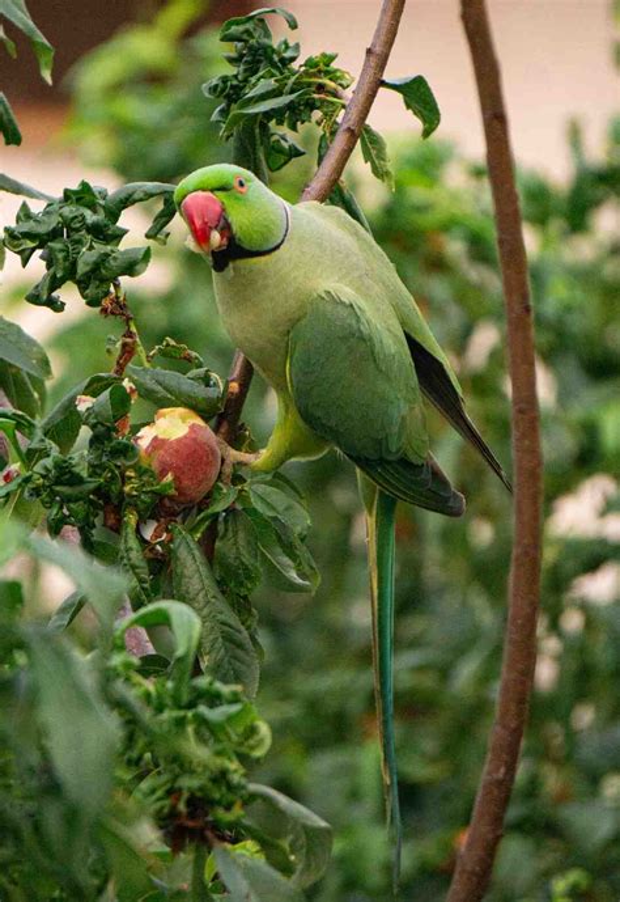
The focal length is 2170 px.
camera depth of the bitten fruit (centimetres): 103.2
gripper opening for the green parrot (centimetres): 8.9
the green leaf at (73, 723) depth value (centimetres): 78.8
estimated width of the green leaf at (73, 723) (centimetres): 2.4
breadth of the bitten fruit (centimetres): 4.6
